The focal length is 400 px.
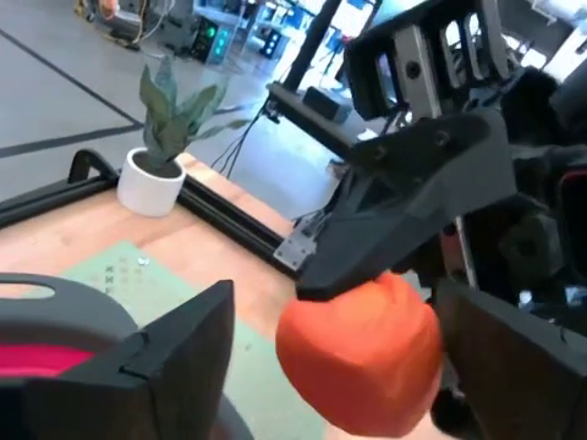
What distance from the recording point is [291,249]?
0.725 meters

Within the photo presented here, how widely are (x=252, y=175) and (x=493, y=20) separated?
2962mm

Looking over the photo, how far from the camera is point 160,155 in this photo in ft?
2.055

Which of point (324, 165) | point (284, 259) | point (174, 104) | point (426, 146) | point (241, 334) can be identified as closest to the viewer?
point (426, 146)

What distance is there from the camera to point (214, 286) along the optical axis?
3.95 inches

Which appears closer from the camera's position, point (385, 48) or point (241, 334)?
point (385, 48)

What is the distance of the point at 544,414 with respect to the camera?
6.5 centimetres

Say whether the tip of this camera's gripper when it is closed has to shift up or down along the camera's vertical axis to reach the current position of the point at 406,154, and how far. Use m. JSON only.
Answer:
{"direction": "up", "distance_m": 0.043}

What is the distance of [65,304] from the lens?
18.7 centimetres

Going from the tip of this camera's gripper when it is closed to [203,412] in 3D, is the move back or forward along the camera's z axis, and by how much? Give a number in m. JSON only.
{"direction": "back", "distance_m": 0.028}

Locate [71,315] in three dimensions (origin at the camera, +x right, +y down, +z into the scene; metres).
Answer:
(-0.103, 0.045, 0.183)

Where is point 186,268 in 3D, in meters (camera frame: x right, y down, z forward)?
(-0.160, 0.073, 0.594)

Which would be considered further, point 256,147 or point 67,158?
point 256,147

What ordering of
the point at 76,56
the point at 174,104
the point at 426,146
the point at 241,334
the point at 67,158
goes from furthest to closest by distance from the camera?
the point at 76,56 > the point at 67,158 > the point at 174,104 > the point at 241,334 > the point at 426,146

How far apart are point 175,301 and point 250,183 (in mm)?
2618

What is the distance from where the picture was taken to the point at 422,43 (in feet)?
0.468

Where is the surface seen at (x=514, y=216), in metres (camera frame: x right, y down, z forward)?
(0.082, -0.001, 0.145)

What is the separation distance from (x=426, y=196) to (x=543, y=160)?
58 mm

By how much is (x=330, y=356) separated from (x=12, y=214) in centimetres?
55.6

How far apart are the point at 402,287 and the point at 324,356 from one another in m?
0.026

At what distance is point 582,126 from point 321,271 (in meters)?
0.160

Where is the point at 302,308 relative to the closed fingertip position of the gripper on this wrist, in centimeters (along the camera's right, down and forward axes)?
(-0.9, 0.2, -1.2)

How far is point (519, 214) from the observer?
5.67 inches

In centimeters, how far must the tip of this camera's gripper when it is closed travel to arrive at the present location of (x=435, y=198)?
4.2

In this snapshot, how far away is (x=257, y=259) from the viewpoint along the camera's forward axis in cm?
69.5

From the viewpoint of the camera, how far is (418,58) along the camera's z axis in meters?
0.142
